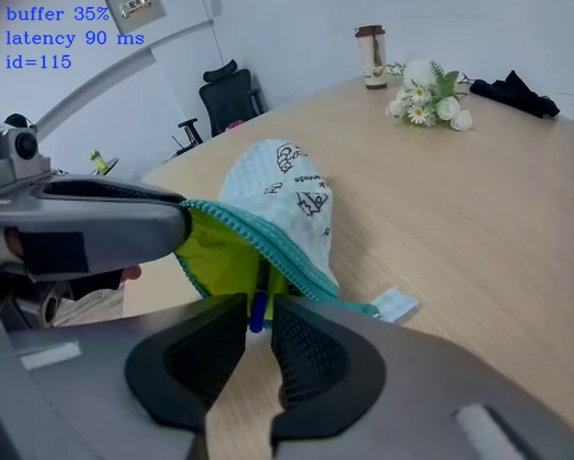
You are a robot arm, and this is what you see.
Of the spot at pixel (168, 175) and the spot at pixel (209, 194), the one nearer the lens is the spot at pixel (209, 194).
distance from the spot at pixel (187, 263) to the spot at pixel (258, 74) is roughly 196 centimetres
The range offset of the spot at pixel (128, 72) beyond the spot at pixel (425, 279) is 100 centimetres.
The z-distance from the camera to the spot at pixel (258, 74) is 142 centimetres.
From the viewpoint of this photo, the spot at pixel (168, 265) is 22 centimetres away.
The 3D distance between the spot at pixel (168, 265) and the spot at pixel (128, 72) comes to 234 centimetres.
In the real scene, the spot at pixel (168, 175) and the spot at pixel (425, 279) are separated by 53 centimetres, point to point.
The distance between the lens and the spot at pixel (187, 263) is 10 centimetres.
